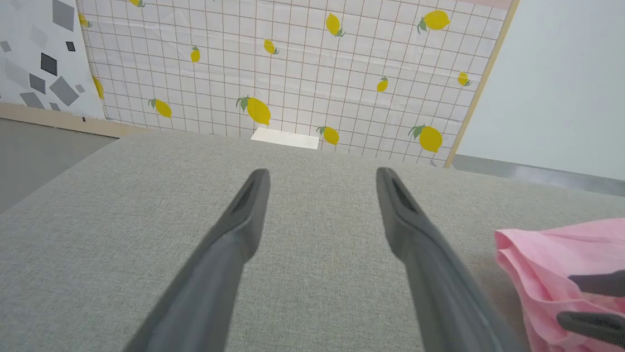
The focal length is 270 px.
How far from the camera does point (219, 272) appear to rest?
0.070m

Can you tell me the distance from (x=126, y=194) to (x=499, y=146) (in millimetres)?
1256

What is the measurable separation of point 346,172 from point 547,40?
0.992 metres

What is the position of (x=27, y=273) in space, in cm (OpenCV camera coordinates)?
(-22.5, 7.8, 20.6)

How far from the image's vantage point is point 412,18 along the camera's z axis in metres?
0.715

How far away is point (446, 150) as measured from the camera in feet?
3.032

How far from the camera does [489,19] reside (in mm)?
699

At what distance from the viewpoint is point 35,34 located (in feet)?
2.683

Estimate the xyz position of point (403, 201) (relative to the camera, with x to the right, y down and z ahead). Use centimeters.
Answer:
(3.0, 0.8, 9.1)

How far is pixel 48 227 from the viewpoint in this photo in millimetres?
248

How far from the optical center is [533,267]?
0.647 feet

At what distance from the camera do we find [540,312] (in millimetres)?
182

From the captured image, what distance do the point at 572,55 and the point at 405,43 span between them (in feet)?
2.104

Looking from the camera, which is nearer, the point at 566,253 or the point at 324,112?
the point at 566,253

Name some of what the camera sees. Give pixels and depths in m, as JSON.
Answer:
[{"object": "lemon-patterned wall panel", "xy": [291, 50], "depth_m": 0.786}, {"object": "garment", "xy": [547, 256], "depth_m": 0.207}]

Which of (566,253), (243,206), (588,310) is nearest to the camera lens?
(243,206)

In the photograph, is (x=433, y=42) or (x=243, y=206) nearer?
(x=243, y=206)

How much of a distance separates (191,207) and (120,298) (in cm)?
10.4
